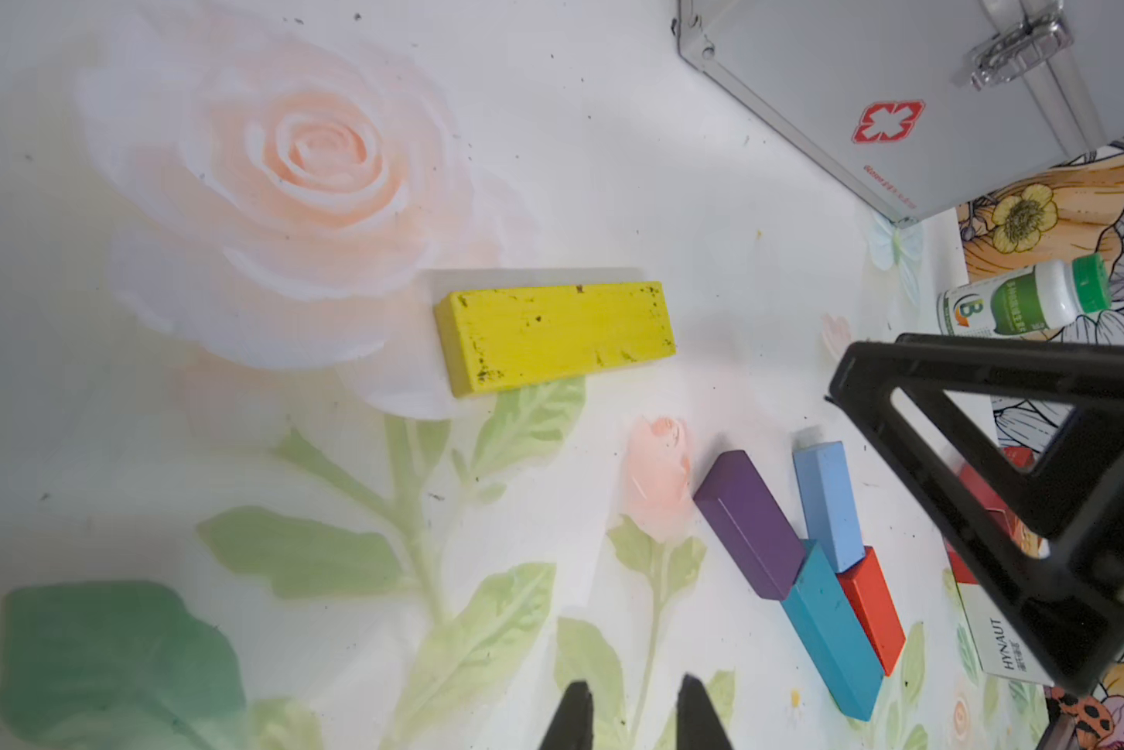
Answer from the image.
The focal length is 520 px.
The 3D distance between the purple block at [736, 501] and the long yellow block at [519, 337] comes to 11.5cm.
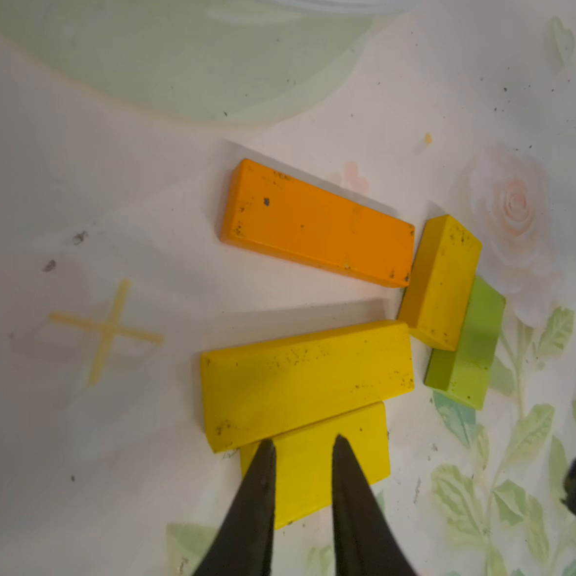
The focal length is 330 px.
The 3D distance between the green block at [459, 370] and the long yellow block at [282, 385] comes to 10.1cm.
